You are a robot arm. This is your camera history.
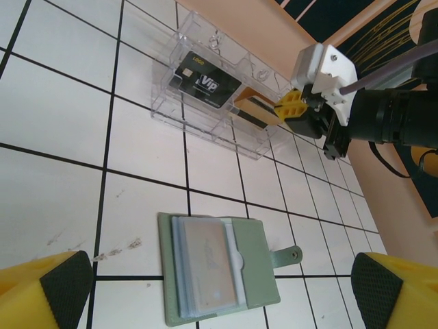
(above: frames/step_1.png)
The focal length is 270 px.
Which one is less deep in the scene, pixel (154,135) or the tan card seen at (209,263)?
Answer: The tan card seen at (209,263) sits closer.
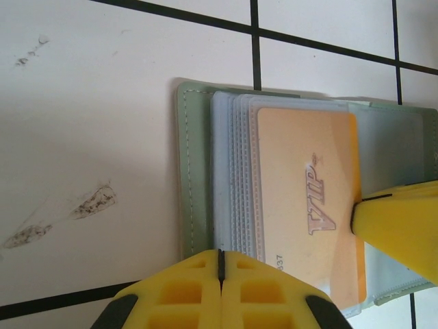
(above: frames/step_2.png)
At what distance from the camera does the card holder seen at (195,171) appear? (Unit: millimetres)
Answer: The card holder seen at (195,171) sits about 100 mm away.
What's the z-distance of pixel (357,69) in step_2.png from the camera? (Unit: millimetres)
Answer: The depth is 144 mm.
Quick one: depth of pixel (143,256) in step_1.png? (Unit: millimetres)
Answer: It's about 250 mm away.
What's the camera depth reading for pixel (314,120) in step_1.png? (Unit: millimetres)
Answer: Its depth is about 325 mm.
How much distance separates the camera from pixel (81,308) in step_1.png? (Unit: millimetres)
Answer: The camera is 89 mm from pixel (81,308) in step_1.png.
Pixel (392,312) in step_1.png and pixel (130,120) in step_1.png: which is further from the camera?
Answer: Pixel (130,120) in step_1.png.
